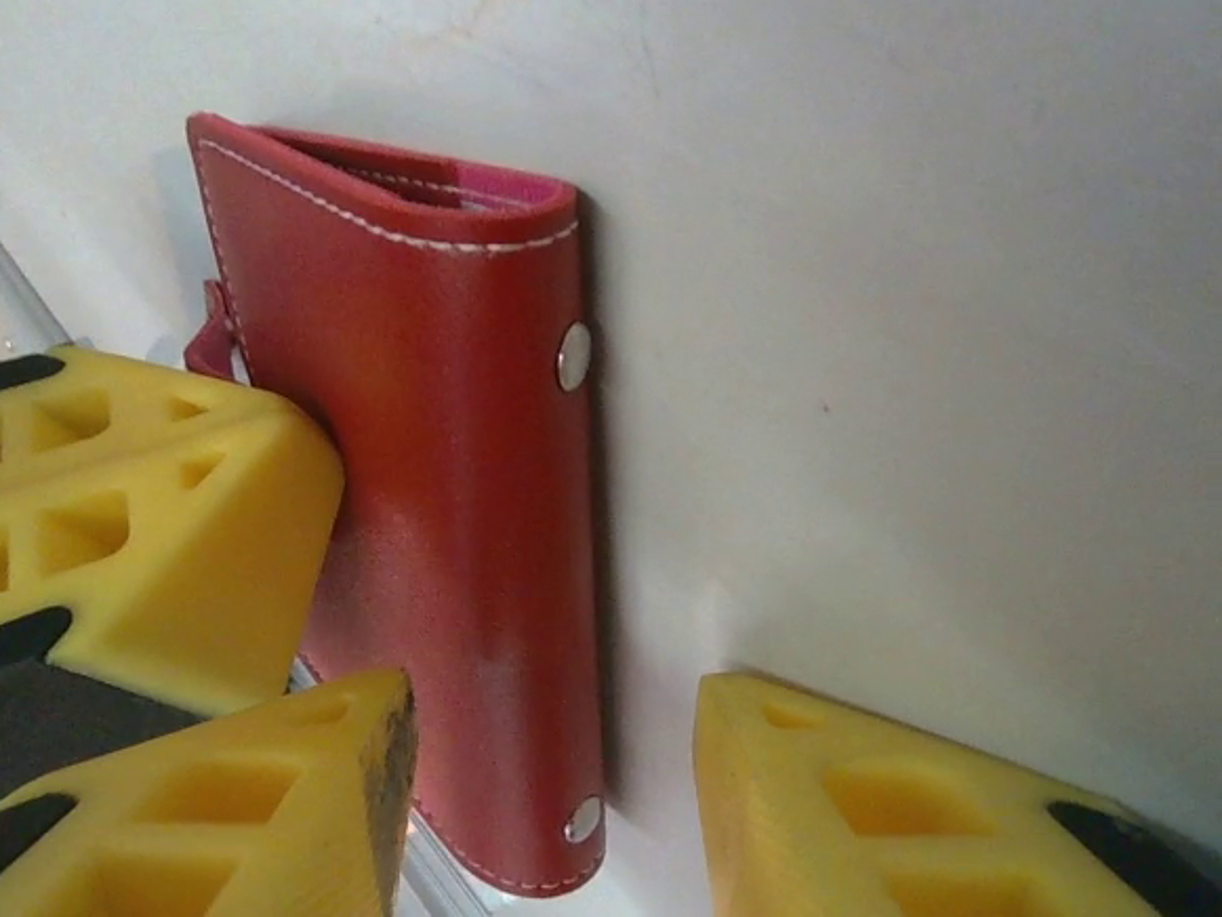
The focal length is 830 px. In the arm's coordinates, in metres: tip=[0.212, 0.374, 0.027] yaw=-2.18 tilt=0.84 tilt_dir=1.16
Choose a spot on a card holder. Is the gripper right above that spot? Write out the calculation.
Card holder: pixel (467, 541)
Going straight down, the gripper lands at: (646, 638)
Error right in the picture ≈ -0.013 m
Error up in the picture ≈ 0.017 m
Picture right, in the arm's axes = (cos(yaw), sin(yaw)) = (cos(-2.18), sin(-2.18)) = (-0.572, -0.820)
Picture up, in the arm's axes = (-sin(yaw), cos(yaw)) = (0.820, -0.572)
Move = error right · picture right + error up · picture up = -0.013 · (-0.572, -0.820) + 0.017 · (0.820, -0.572) = (0.021, 0.001) m
Target = tip + move = (0.212, 0.374) + (0.021, 0.001) = (0.233, 0.375) m
Length of the move = √(0.021² + 0.001²) = 0.021 m
Lined up (within 0.02 m)? 0.021 ≥ 0.02, so no
